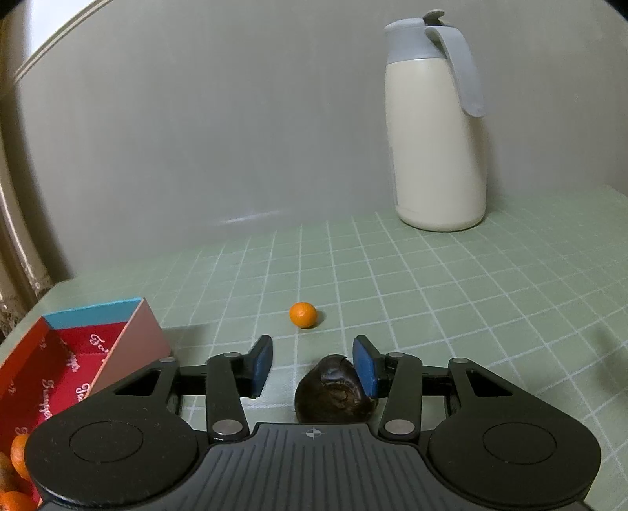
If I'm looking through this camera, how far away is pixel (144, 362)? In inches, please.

It's roughly 7.4 in from the lens.

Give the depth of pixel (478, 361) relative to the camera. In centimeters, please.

16.8 cm, roughly.

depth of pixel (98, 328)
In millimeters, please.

Close to 223 mm.

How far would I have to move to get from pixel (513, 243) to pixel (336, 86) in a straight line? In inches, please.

It comes to 12.5 in.

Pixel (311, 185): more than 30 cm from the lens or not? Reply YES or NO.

YES

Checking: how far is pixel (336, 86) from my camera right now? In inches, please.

I'd say 14.3 in.

